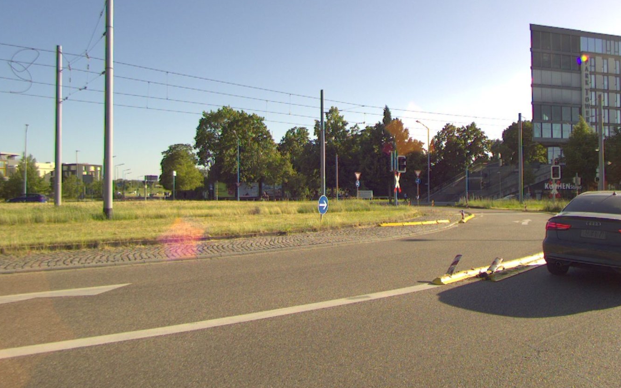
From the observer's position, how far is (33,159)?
70.3 meters

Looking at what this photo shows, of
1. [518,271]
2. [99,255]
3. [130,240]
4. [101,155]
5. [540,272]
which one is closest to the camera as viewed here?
[540,272]

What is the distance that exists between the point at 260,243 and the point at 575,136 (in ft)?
213

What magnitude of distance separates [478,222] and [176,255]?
1263 cm

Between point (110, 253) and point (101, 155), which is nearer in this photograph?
point (110, 253)

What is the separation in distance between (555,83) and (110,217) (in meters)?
81.4

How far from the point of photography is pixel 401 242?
1124 centimetres

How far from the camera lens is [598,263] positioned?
244 inches

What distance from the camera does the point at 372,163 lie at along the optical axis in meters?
59.5

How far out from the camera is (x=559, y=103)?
7847 cm

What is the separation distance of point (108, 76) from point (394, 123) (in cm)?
4620

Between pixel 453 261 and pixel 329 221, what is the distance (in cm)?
731

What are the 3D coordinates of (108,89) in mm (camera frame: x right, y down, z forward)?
(-7802, -3887, 17834)

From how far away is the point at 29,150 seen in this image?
70172mm

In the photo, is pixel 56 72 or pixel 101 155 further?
pixel 56 72

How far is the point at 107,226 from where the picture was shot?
12.6m

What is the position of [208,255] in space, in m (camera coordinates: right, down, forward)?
(-2.03, 1.17, 9.25)

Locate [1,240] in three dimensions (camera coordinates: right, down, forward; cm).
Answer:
(-623, 90, 947)

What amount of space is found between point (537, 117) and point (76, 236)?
266 feet

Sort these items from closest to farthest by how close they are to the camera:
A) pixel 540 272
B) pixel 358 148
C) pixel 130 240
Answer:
pixel 540 272 → pixel 130 240 → pixel 358 148

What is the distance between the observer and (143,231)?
11018mm

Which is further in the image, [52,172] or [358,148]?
[358,148]

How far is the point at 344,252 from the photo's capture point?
31.5ft
